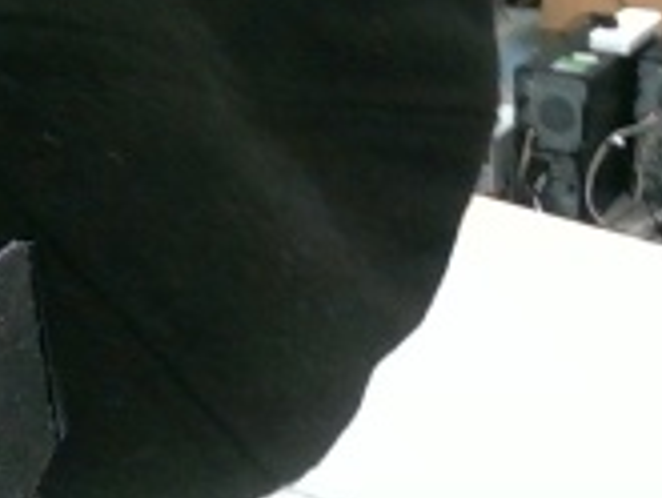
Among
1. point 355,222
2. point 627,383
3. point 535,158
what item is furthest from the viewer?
point 535,158

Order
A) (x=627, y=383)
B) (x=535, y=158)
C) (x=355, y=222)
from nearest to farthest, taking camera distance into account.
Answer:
(x=355, y=222) < (x=627, y=383) < (x=535, y=158)

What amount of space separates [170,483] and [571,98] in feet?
5.85

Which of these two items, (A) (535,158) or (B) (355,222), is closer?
(B) (355,222)

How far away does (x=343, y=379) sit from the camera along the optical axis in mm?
144

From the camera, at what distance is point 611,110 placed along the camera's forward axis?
74.14 inches

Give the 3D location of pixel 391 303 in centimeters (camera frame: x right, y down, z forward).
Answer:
(1.1, 1.0, 15.7)

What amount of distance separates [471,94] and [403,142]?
0.054 ft

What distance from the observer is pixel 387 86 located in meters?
0.15

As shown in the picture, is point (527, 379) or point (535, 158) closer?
point (527, 379)

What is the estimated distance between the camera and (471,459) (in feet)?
1.41

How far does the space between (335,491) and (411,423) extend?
2.32 inches

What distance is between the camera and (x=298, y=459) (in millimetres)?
146

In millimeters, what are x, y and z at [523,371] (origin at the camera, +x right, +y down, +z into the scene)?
(107, 68, 481)

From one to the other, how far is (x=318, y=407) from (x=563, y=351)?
37.8 centimetres

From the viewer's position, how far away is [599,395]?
455 mm

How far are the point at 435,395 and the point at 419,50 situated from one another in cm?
34.4

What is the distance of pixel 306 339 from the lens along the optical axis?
13.3 cm

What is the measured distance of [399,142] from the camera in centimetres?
15.7

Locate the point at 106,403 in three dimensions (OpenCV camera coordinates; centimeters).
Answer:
(-3.0, 2.1, 11.9)

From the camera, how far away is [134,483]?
0.428 feet

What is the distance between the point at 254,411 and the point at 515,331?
40.3 cm
